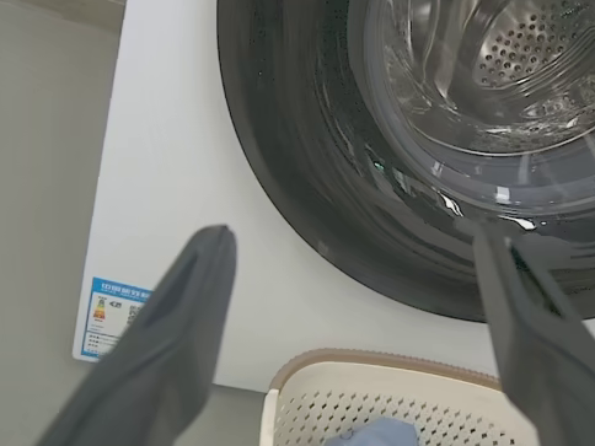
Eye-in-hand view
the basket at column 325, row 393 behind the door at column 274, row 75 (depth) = 7.0 inches
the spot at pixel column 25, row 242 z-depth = 27.9 inches
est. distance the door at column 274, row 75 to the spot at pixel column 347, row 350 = 10.5 inches
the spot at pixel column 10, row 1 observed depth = 43.4 inches
